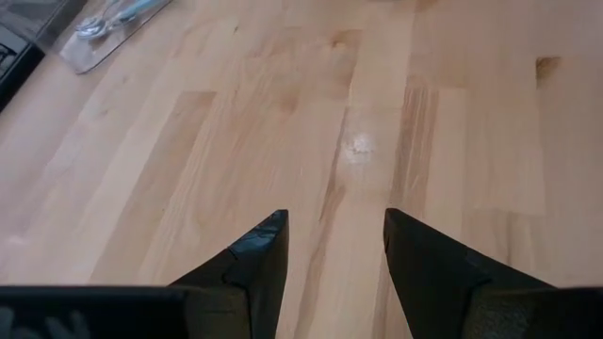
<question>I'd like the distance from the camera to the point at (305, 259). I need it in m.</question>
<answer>0.210 m</answer>
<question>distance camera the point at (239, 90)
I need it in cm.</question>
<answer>30.9 cm</answer>
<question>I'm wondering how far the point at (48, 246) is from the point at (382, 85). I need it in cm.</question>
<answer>33.9 cm</answer>
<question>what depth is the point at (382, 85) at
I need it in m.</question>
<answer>0.262 m</answer>
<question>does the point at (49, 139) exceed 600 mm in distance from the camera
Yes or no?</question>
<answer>No</answer>
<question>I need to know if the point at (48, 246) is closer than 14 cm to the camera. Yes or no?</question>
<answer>No</answer>
